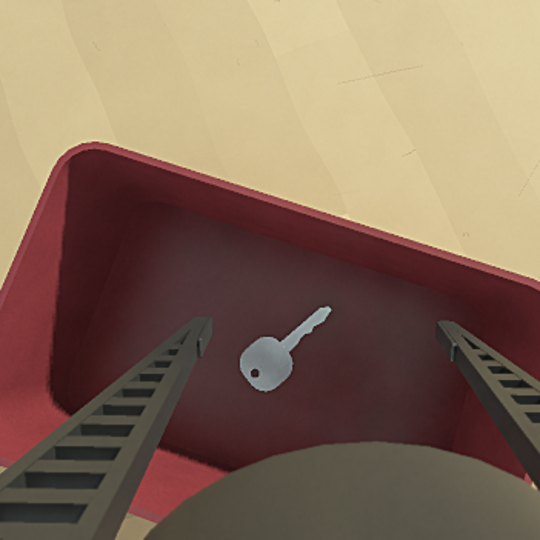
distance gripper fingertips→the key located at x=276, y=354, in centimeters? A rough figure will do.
8 cm

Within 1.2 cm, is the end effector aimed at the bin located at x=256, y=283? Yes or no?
no

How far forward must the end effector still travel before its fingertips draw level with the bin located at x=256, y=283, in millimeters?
79 mm

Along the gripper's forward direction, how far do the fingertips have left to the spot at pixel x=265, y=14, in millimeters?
133 mm

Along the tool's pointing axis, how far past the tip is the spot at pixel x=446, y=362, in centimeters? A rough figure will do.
6 cm

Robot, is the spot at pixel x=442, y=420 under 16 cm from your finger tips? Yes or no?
yes

